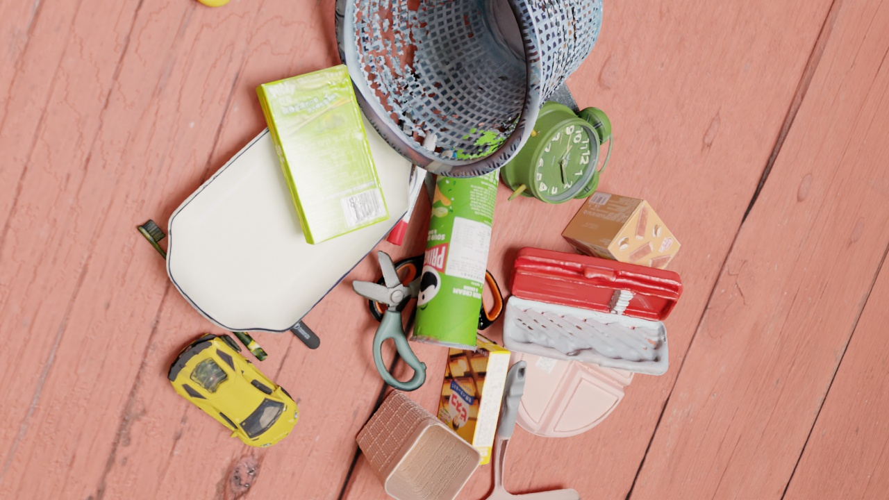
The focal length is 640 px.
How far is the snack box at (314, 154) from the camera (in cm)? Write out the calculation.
Opposite edges: (299, 74), (349, 231)
True size ≈ 15.9 cm
Apparent size = √((349 - 299)² + (231 - 74)²) = 165 px
Distance = focal length × true size / apparent size = 640 × 15.9 / 165 = 61.7 cm
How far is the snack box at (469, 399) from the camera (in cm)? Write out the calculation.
Opposite edges: (501, 346), (479, 464)
True size ≈ 14.3 cm
Apparent size = √((501 - 479)² + (464 - 346)²) = 120 px
Distance = focal length × true size / apparent size = 640 × 14.3 / 120 = 76.3 cm
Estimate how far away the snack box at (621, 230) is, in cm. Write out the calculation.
Opposite edges: (567, 224), (680, 246)
True size ≈ 14.7 cm
Apparent size = √((680 - 567)² + (246 - 224)²) = 115 px
Distance = focal length × true size / apparent size = 640 × 14.7 / 115 = 81.8 cm
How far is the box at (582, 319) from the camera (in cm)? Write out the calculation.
Opposite edges: (510, 276), (676, 304)
True size ≈ 20.0 cm
Apparent size = √((676 - 510)² + (304 - 276)²) = 168 px
Distance = focal length × true size / apparent size = 640 × 20.0 / 168 = 76.2 cm
